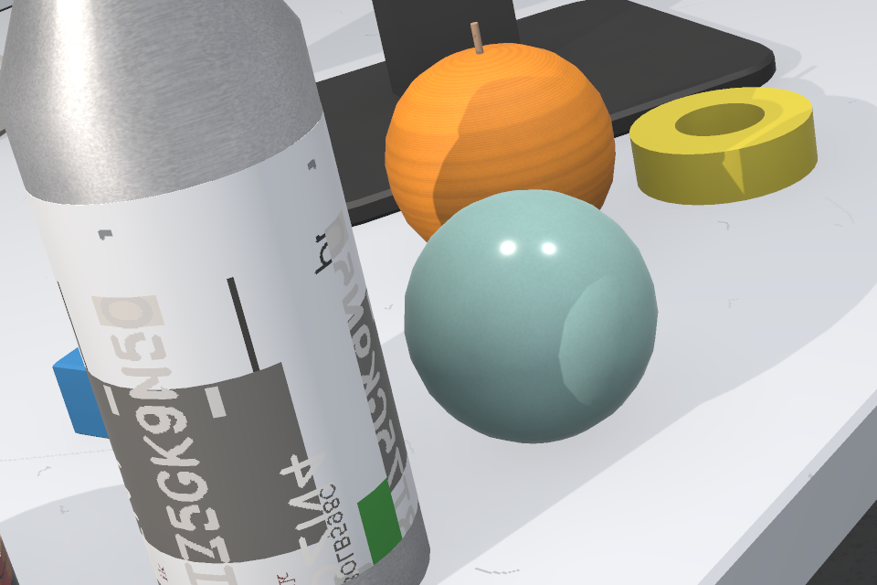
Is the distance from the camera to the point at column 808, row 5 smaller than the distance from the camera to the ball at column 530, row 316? no
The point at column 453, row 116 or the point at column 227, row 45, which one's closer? The point at column 227, row 45 is nearer the lens.
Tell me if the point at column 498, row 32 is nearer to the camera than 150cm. yes
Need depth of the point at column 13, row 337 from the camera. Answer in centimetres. 55.5cm or so.
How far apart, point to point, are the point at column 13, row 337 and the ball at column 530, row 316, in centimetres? My estimate is 25.1cm.
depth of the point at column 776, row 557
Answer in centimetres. It's about 36.9cm away.
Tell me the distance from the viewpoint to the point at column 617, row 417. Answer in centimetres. Looks like 41.9cm.
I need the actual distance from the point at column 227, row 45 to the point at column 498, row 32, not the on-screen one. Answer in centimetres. About 38.7cm, straight-line.
